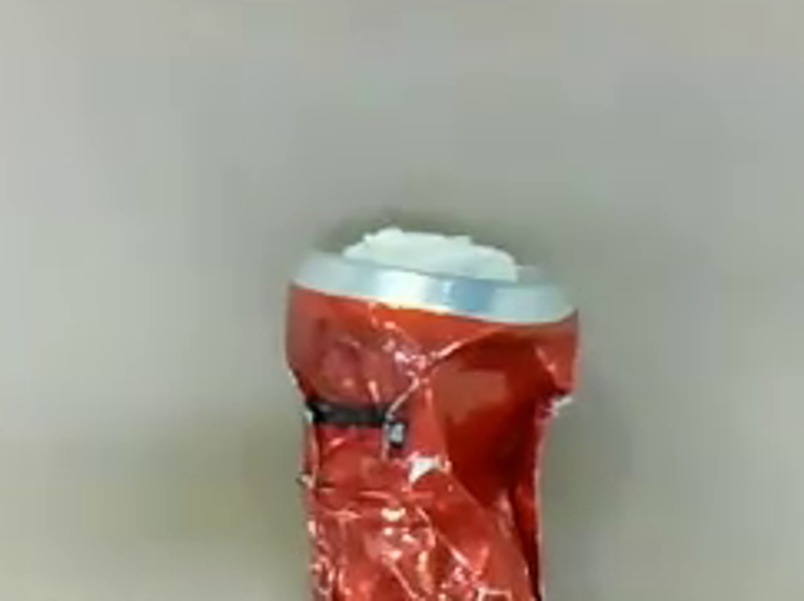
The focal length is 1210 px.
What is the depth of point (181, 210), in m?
0.236
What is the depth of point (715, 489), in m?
0.253
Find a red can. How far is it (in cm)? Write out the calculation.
Location: (433, 576)
Edges: (310, 572), (539, 572)
Span in the image = 539 - 310 = 229 px
Actual span ~ 4.3 cm
Depth = focal length * actual span / span in the image = 1210 * 4.3 / 229 = 22.7 cm
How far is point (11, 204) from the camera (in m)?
0.235
